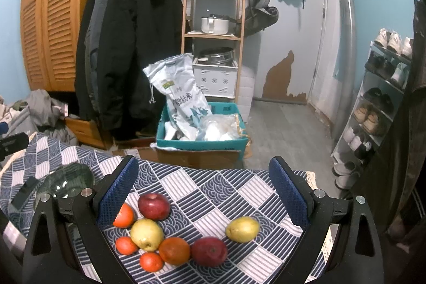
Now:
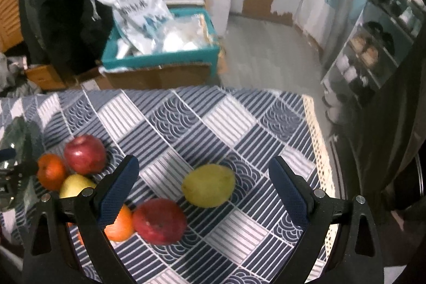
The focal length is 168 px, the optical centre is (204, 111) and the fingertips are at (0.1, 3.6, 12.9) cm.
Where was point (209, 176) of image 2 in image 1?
[245, 222]
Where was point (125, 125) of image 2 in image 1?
[182, 191]
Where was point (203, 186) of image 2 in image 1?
[239, 227]
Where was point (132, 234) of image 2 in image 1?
[188, 259]
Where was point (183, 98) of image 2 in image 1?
[225, 176]
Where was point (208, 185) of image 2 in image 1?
[242, 227]
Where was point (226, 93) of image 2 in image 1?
[253, 174]
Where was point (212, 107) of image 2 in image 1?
[245, 183]
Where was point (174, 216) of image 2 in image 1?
[221, 246]
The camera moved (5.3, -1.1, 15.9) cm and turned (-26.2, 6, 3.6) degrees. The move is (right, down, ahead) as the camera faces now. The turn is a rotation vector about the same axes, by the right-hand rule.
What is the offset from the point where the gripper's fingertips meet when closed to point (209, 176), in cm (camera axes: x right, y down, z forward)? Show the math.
In image 1: (245, 222)
Lens distortion: too large to triangulate
Depth by eye: about 20.3 cm
Right of the camera: about 0.7 cm
Down from the camera: about 8.3 cm
From the fingertips = (right, down, depth) - fingertips = (0.7, 8.3, 20.3) - (0.1, 3.6, 12.9) = (0.6, 4.7, 7.4) cm
If I closed now, would that point be between the fingertips? no
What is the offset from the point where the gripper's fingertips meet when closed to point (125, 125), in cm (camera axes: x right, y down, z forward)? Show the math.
In image 1: (182, 191)
Lens distortion: too large to triangulate
Depth by eye: about 28.8 cm
Right of the camera: about -14.6 cm
Down from the camera: about 2.6 cm
From the fingertips = (right, down, depth) - fingertips = (-14.6, 2.6, 28.8) - (0.1, 3.6, 12.9) = (-14.7, -1.0, 15.9) cm
If I closed now, would that point be between the fingertips? no
